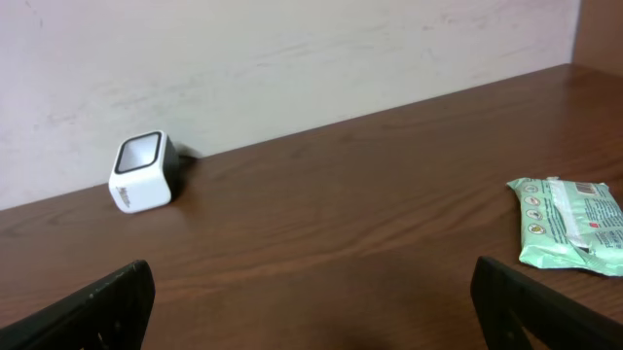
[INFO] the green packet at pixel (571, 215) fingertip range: 29.0 centimetres
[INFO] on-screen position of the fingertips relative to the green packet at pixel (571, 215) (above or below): below
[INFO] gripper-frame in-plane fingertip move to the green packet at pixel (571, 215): right 22.8 centimetres / down 7.5 centimetres
